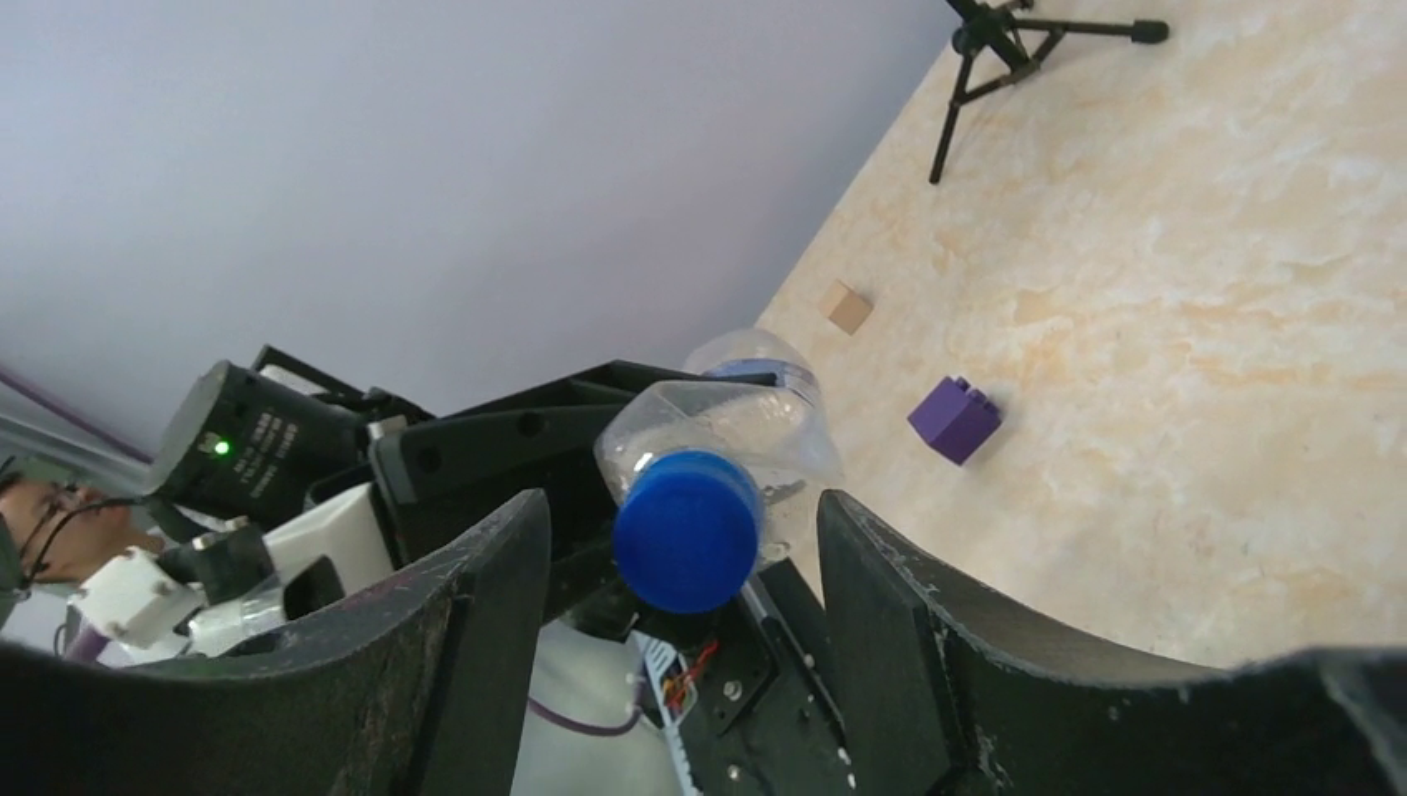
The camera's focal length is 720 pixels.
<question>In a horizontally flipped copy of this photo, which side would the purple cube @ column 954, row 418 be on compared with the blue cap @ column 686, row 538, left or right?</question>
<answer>left</answer>
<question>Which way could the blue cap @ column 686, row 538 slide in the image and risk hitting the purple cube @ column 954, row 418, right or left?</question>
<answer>right</answer>
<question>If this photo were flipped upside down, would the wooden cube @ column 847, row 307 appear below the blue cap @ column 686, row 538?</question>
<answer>yes</answer>
